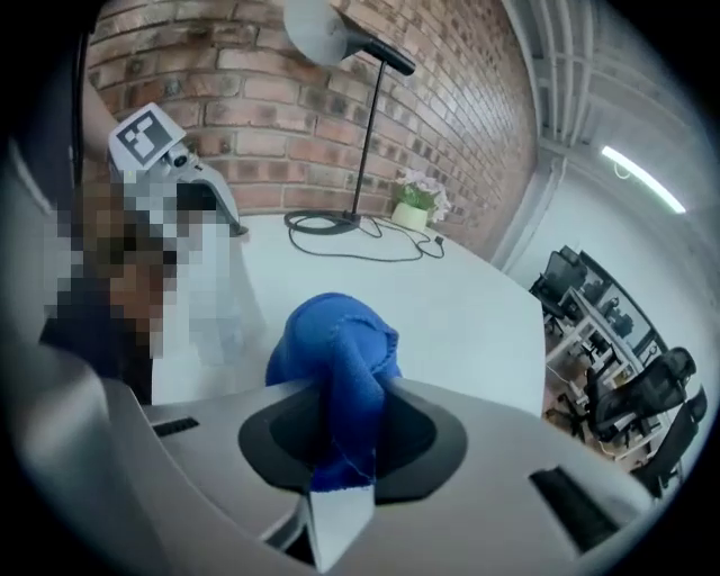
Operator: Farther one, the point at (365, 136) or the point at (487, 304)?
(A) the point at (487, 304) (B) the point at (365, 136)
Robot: B
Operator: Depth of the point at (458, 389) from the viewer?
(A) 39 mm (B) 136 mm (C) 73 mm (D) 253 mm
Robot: B
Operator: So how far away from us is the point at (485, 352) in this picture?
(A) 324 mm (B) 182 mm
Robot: B
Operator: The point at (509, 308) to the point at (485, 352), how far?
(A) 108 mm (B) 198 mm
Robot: B
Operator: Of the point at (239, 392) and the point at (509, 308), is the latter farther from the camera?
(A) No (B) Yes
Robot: B
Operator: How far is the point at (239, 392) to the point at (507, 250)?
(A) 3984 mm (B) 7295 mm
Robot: A
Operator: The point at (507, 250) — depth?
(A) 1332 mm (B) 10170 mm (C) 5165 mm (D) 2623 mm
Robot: D
